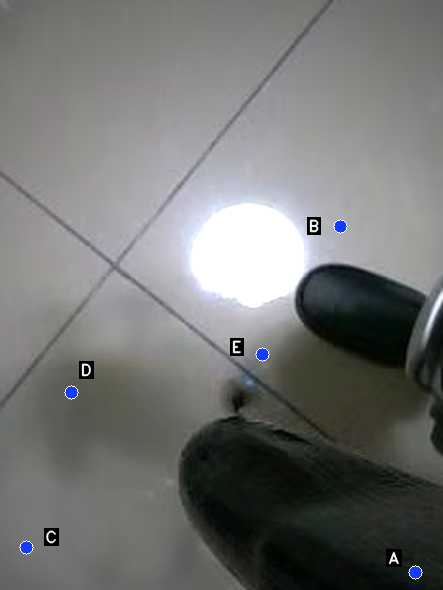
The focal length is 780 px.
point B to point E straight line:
13.2 centimetres
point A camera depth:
6.5 centimetres
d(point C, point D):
13.0 centimetres
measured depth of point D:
66.4 centimetres
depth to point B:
68.1 centimetres
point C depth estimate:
63.0 centimetres
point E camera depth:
67.0 centimetres
